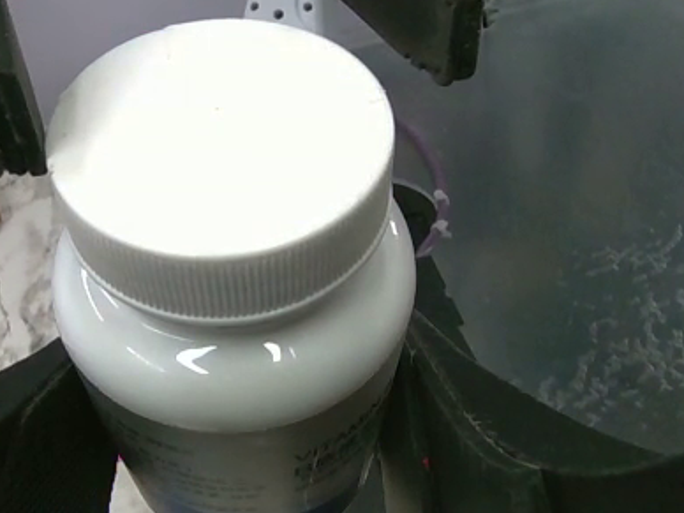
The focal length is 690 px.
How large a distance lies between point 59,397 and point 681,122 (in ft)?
2.010

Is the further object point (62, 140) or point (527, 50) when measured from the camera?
point (527, 50)

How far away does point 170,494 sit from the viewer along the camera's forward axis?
0.343ft

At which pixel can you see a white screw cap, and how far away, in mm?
(219,150), 72 mm

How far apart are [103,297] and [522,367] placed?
0.388 metres

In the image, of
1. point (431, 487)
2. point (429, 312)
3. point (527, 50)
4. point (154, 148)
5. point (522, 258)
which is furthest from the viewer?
point (527, 50)

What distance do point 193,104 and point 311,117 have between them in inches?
0.53

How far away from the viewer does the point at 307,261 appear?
7.0 cm

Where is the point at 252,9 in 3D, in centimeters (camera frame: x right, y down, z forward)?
(-5.5, -15.2, 41.6)

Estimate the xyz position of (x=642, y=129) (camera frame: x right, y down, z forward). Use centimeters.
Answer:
(25.0, -10.7, 59.3)

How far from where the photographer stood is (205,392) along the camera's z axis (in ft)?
0.263

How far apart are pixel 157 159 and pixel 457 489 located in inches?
1.98

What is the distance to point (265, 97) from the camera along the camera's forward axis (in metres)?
0.077

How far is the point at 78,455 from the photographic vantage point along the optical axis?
0.337 ft

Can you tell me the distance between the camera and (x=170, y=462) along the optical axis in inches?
3.72

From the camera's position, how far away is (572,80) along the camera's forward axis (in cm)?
65.0

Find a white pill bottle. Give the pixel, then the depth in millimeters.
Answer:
[230,346], 79 millimeters

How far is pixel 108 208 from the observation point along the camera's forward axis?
6.7cm

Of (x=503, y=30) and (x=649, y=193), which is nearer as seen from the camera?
(x=649, y=193)
